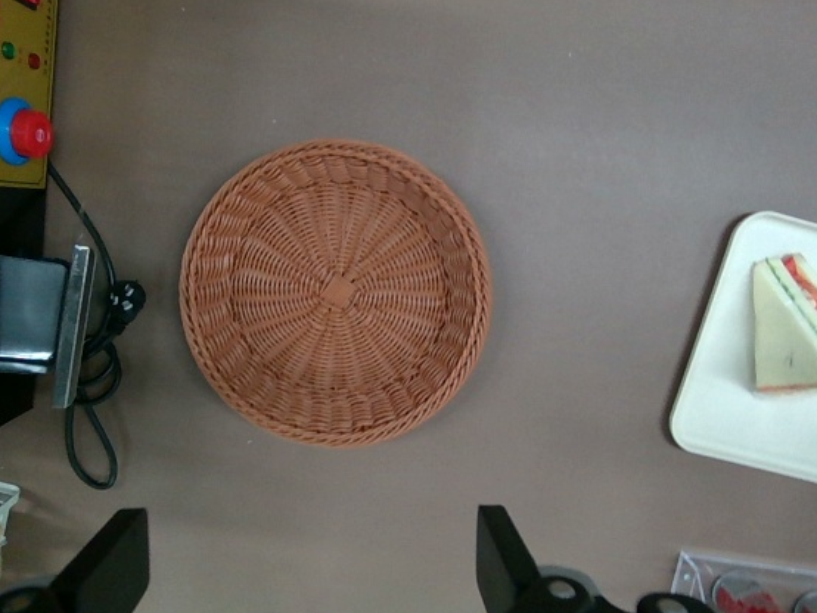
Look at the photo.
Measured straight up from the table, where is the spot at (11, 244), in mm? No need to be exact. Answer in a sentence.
It's 55 millimeters up.

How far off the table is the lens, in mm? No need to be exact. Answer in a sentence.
The camera is at 582 millimeters.

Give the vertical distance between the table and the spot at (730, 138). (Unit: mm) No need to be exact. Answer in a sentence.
It's 0 millimeters up.

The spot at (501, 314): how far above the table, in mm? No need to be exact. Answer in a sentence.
It's 0 millimeters up.

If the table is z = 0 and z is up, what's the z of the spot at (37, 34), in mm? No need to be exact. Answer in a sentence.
Its height is 45 millimeters.

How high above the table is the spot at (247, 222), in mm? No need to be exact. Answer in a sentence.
Its height is 24 millimeters.

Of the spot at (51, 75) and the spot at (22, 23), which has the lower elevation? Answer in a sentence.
It's the spot at (51, 75).

